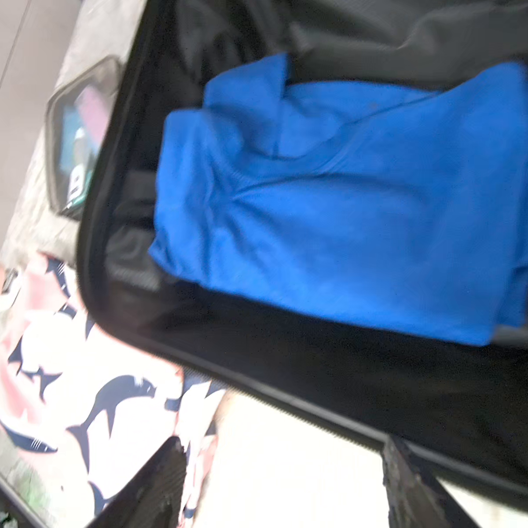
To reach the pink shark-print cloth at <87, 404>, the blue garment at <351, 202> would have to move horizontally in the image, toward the left.
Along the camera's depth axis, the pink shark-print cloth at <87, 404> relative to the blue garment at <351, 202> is farther.
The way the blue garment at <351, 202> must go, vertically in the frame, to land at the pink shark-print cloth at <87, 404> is down.
